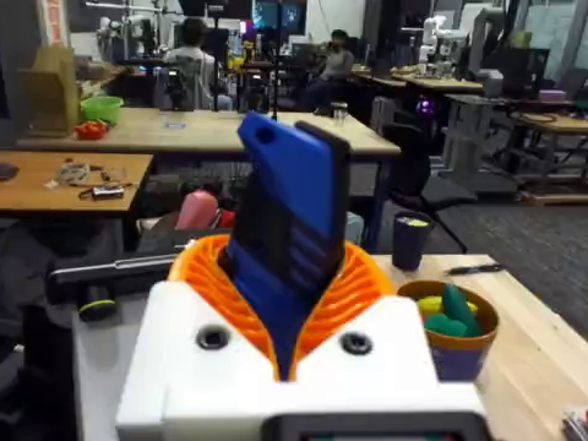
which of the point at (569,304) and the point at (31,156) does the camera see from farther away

Farther: the point at (569,304)

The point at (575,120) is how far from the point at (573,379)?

roughly 3.84 metres

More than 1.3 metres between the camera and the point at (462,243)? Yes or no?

yes

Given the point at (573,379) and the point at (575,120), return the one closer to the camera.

The nearer one is the point at (573,379).

